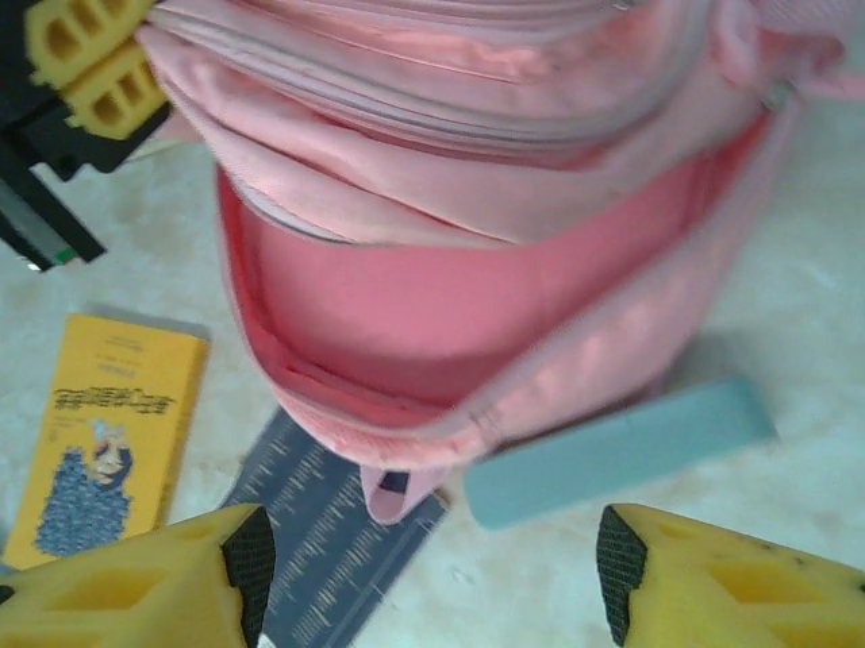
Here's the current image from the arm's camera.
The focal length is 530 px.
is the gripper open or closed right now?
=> it's open, with a wide gap between the two fingers.
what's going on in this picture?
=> a pink backpack with an open pocket sits on a pale, marbled surface, with a yellow book, a dark blue patterned item and a teal case around it, and yellow and black gripper parts at the edges.
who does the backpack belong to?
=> i can't tell who owns it from the photo.
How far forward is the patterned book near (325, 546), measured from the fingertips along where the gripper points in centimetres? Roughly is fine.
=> About 18 centimeters
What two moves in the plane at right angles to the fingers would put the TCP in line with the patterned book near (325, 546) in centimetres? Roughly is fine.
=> Left by 7 centimeters; down by 20 centimeters
